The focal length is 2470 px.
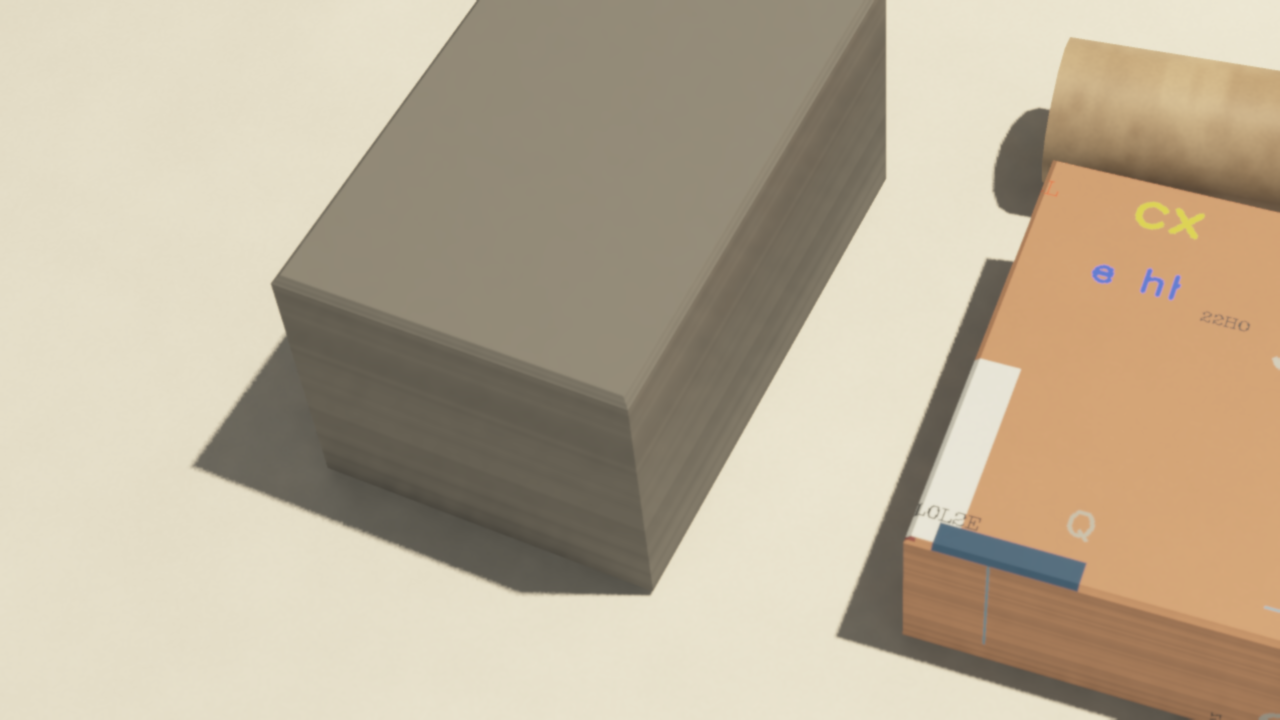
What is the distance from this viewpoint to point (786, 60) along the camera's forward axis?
0.377m

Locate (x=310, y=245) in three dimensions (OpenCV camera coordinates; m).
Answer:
(-0.048, -0.017, 0.362)

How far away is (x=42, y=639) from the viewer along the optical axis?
15.04 inches

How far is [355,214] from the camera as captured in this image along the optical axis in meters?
0.365

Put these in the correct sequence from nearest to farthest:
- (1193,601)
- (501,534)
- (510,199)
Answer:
(1193,601) < (510,199) < (501,534)

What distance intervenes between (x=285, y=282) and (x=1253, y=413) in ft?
0.464

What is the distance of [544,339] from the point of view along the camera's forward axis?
347mm

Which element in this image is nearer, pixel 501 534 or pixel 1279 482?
pixel 1279 482

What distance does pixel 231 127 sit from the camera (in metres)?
0.446

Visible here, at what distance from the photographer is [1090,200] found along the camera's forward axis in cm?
38.5

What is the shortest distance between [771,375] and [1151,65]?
0.262 feet

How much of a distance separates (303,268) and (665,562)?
0.071 meters

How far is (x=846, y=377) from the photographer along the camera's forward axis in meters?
0.401

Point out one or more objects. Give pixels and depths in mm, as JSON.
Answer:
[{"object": "block", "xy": [587, 260], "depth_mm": 356}]

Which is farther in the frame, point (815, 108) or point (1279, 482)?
point (815, 108)

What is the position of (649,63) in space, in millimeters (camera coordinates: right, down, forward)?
(1, -45, 379)

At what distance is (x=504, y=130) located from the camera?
372 mm

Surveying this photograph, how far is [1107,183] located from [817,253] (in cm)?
4.8
